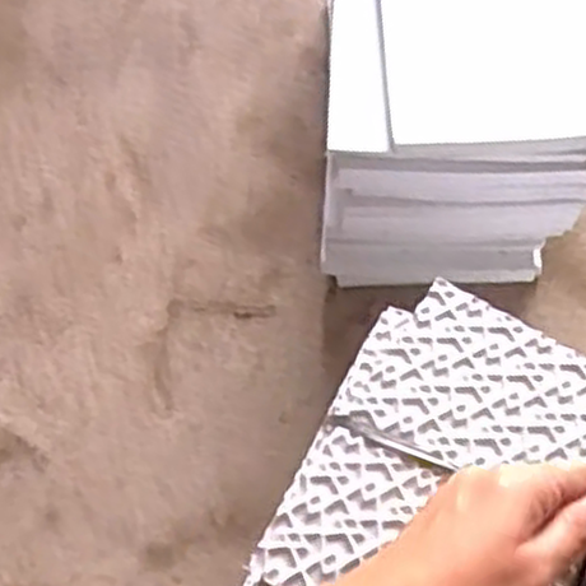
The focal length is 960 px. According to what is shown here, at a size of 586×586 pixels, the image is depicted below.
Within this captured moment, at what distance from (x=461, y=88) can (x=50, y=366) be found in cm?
35.1

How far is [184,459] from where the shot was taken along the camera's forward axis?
66.1 cm

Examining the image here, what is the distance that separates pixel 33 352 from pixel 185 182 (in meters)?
0.172

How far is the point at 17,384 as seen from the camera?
2.274 feet

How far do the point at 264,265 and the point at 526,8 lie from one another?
0.267m

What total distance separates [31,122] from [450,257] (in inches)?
14.49

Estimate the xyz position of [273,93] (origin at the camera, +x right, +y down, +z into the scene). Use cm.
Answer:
(-1.7, -16.7, 79.4)

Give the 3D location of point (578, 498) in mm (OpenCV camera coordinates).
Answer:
(106, 76, 354)

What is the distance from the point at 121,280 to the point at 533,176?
12.51 inches

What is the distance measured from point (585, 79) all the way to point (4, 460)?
45.6cm

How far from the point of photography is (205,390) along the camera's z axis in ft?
2.237

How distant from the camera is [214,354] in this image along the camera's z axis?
694mm

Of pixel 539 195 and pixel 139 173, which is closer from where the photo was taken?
pixel 539 195

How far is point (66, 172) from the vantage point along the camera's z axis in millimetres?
768

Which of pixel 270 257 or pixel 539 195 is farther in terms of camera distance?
pixel 270 257

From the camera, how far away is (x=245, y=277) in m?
0.718

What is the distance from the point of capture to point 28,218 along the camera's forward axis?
75.6cm

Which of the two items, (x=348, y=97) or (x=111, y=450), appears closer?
(x=348, y=97)

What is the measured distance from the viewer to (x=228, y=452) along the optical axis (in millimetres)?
663

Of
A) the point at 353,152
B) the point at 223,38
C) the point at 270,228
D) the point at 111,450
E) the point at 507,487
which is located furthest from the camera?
the point at 223,38

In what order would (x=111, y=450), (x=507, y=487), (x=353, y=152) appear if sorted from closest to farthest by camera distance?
(x=507, y=487) < (x=353, y=152) < (x=111, y=450)

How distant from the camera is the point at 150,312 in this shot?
0.711 meters

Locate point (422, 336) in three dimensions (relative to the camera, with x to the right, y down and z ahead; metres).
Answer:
(0.059, 0.020, 0.436)
